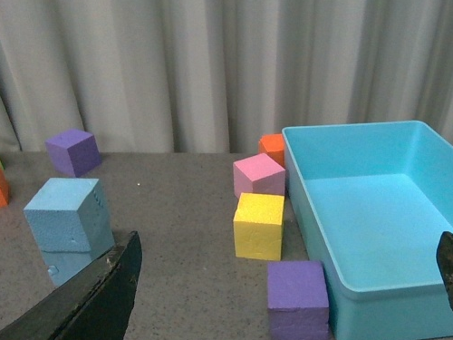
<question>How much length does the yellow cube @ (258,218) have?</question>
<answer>8.2 centimetres</answer>
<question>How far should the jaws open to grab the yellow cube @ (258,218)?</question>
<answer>5.8 centimetres</answer>
